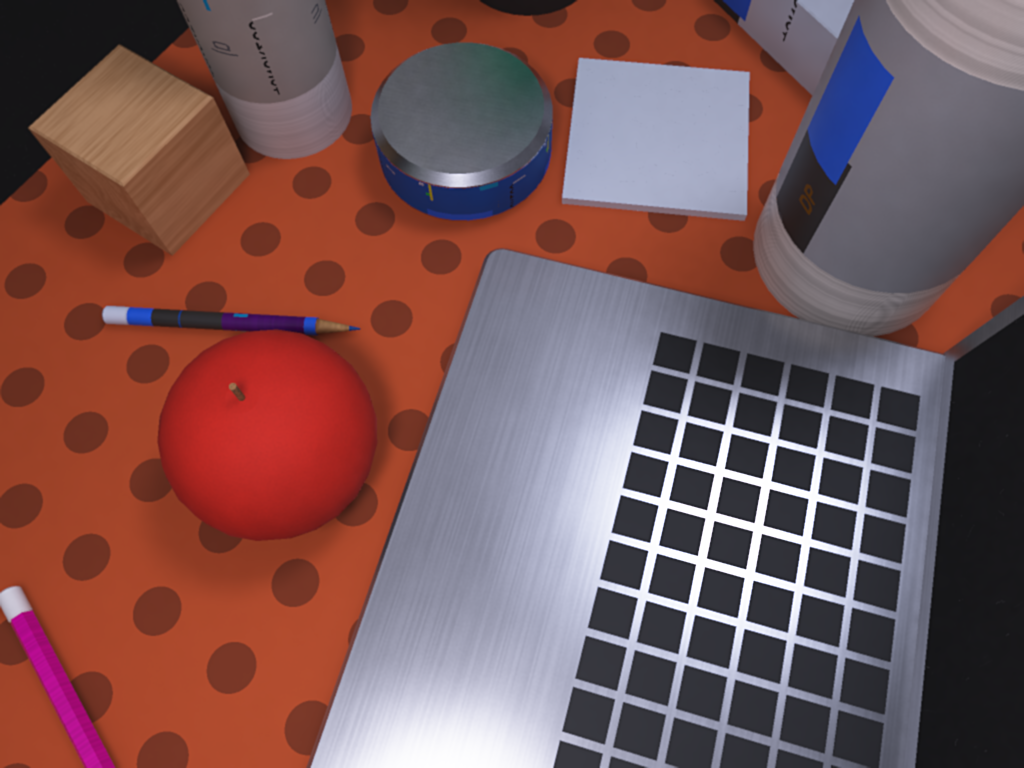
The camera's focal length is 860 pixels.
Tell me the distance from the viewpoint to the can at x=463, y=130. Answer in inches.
15.4 inches

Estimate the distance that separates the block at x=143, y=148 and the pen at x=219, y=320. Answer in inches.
3.1 inches

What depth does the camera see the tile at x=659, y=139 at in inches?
16.7 inches

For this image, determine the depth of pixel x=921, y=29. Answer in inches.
9.7 inches

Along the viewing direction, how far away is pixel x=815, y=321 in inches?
15.1 inches

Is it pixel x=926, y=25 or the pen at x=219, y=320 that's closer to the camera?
Pixel x=926, y=25

